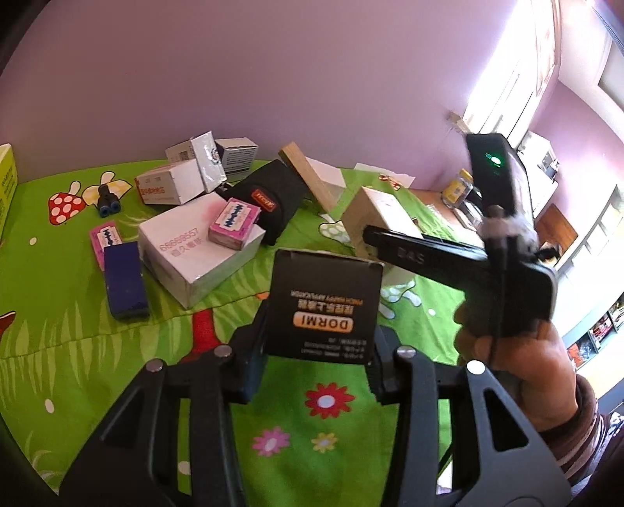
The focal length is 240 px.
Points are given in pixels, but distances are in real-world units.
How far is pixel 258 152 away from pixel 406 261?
0.918 feet

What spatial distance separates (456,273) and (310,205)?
230 millimetres

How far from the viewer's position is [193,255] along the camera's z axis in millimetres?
154

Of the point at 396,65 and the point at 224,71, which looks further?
the point at 396,65

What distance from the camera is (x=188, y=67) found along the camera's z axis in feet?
0.616

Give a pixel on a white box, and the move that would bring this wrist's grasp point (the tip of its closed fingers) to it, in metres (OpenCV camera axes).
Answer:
(195, 254), offset (-0.084, -0.028, 0.025)

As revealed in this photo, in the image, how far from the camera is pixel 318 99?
322 millimetres

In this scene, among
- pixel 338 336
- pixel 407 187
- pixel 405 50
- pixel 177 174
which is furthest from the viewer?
pixel 407 187

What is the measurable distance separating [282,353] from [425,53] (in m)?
0.547

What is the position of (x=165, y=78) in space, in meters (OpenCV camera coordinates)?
(-0.167, -0.185, 0.181)

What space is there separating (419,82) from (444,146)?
1.045ft

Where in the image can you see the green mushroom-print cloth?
(59,351)

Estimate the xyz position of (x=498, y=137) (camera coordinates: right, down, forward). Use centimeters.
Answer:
(12.3, -7.1, 11.4)

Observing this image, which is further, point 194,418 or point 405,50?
point 405,50

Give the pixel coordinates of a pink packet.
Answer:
(234, 223)

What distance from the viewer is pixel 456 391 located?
6.2cm

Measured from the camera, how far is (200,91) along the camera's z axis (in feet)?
0.722

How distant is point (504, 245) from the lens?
100 millimetres

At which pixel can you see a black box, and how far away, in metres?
[326, 306], 0.086 metres

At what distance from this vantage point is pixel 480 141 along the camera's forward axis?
0.121 metres

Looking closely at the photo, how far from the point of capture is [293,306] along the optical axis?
86 mm
